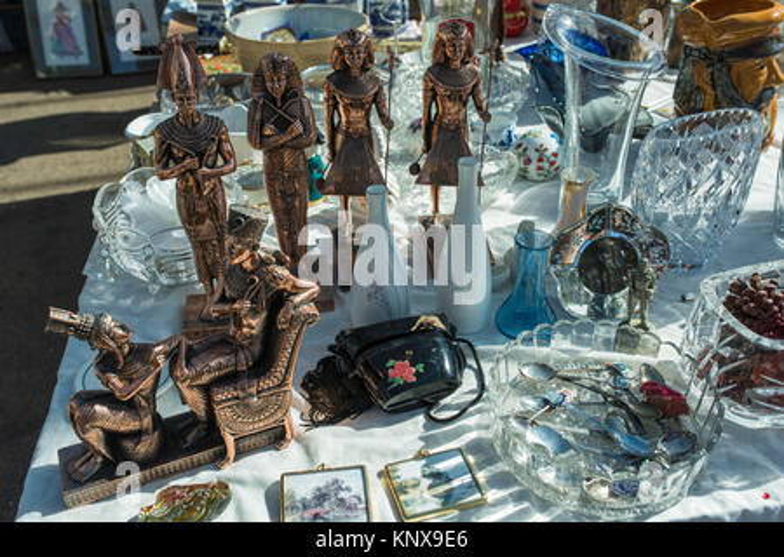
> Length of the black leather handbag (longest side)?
169mm.
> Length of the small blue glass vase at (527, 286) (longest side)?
114mm.
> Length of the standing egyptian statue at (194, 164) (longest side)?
279mm.
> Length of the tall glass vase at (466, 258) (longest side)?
181mm.
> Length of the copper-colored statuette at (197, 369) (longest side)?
281mm.
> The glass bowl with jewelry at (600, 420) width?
212mm.
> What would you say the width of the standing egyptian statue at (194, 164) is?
79mm.
